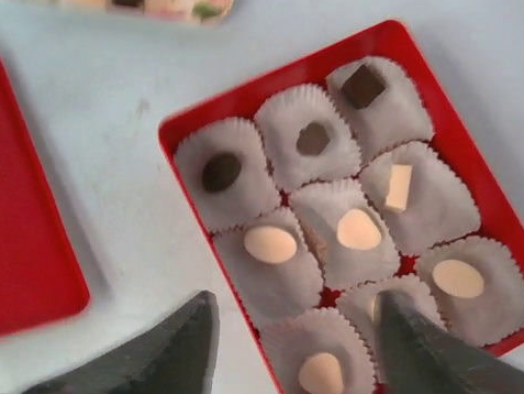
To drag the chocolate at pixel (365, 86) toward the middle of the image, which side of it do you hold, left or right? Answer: left
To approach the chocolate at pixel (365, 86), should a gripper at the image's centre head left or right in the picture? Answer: right
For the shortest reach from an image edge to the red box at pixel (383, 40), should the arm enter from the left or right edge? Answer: right
